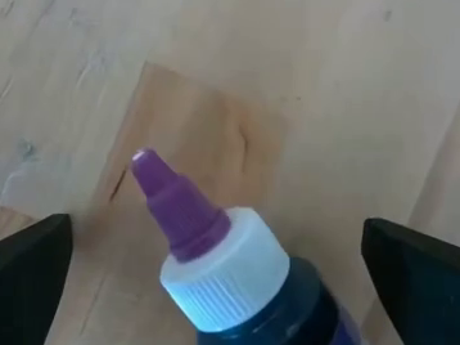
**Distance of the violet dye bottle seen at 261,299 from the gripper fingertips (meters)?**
0.03 m

